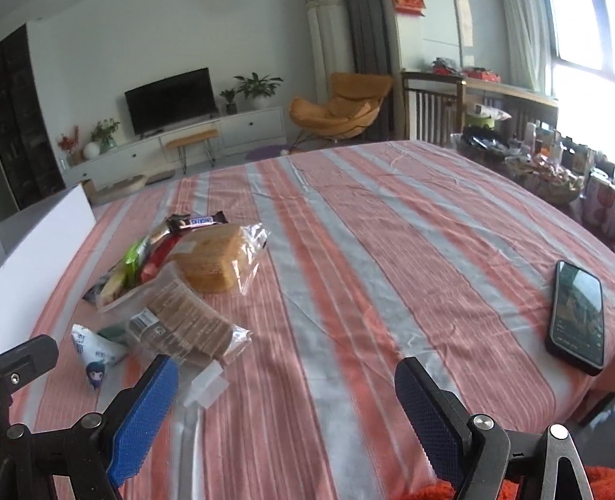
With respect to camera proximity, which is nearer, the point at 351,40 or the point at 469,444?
the point at 469,444

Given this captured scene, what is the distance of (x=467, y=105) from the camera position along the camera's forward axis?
165.1cm

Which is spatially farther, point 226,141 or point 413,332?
point 226,141

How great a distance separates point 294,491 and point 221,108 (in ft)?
10.145

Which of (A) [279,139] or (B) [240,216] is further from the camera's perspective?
(A) [279,139]

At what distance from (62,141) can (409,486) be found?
3550 millimetres

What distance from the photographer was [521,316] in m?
0.235

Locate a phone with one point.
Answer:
(576, 315)

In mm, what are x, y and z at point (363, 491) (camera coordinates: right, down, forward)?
(38, 144, 136)

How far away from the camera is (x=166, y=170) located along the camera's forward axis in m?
2.625

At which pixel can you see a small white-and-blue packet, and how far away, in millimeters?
[94, 349], 206 millimeters

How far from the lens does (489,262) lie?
1.009ft

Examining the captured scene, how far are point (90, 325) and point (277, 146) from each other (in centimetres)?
258.7

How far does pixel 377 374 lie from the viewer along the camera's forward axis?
210mm

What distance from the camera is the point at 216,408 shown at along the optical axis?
0.194m

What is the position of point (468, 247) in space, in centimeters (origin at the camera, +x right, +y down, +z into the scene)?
(20.2, -0.6, 33.7)

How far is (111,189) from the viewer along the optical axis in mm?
2385

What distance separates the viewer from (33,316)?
0.909 feet

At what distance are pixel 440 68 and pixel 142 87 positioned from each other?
8.832 ft
